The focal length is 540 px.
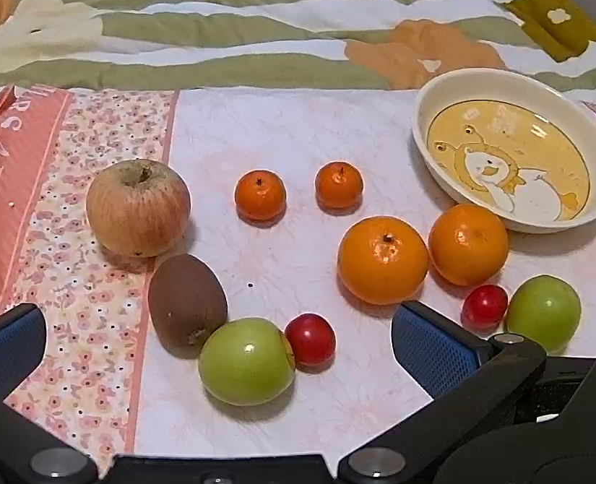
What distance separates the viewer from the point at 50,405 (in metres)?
0.305

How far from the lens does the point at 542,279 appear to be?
0.338 meters

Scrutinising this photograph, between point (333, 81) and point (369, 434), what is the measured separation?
595 mm

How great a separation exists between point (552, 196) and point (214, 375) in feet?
1.047

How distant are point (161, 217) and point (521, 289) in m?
0.245

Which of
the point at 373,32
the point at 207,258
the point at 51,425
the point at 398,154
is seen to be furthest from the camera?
the point at 373,32

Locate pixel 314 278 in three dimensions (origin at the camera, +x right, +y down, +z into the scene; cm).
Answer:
(1.2, 2.6, 37.9)

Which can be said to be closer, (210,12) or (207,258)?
(207,258)

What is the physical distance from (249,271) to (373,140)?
17.1 centimetres

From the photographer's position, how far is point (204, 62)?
819 millimetres

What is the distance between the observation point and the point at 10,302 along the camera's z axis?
34.6 cm

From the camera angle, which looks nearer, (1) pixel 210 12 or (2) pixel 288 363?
(2) pixel 288 363

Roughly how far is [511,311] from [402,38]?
66.4 centimetres

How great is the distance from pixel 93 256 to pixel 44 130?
0.159 m

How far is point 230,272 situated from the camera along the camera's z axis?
1.241 feet

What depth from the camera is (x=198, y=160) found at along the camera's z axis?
17.39 inches

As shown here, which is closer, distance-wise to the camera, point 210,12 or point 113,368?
point 113,368

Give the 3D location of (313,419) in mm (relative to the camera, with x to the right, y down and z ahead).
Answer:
(11, 108, 317)

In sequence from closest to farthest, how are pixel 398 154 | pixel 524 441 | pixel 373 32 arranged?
1. pixel 524 441
2. pixel 398 154
3. pixel 373 32

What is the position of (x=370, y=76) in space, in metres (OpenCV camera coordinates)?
(0.117, -0.253, 0.804)

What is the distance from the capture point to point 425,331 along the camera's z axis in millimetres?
132

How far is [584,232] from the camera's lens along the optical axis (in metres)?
0.416

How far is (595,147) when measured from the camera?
0.445m
